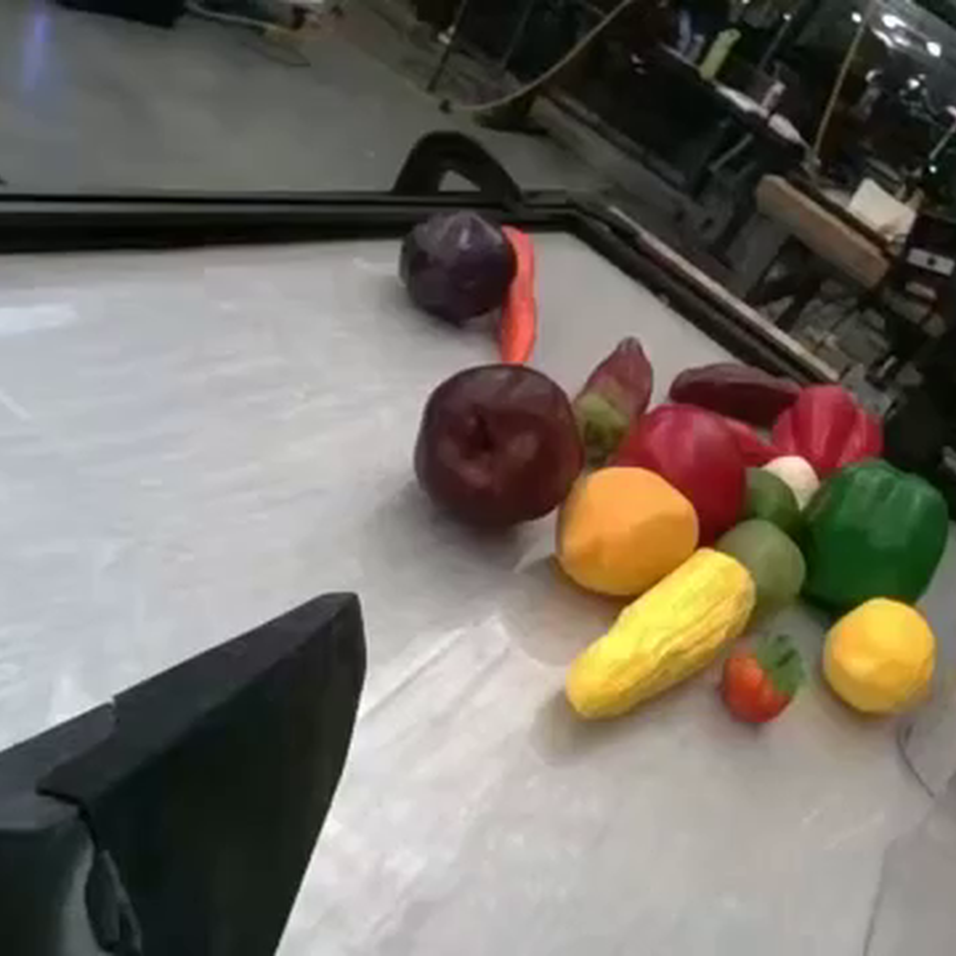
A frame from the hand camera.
Q1. As the image shows it, is the green pepper left or right of the dark red apple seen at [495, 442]?
A1. Right

Q2. Which side of the image would the green pepper move toward on its way to the yellow corn, the left or the right?
A2. Left

Q3. Where is the yellow corn vertically in the frame compared to the dark red apple, up or down?
A3. Down

